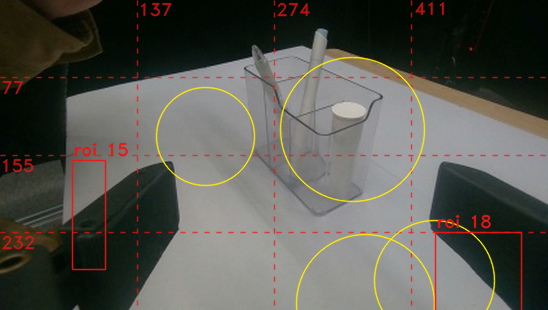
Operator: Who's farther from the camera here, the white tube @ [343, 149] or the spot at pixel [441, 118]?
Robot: the spot at pixel [441, 118]
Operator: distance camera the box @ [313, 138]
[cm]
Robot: 20.7 centimeters
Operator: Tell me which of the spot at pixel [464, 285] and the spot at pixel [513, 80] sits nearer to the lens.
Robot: the spot at pixel [464, 285]
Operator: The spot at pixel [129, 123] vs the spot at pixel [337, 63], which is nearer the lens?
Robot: the spot at pixel [129, 123]
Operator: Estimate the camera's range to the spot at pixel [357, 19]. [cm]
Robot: 138.9 centimeters
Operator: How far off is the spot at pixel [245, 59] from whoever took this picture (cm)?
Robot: 61.6 centimeters
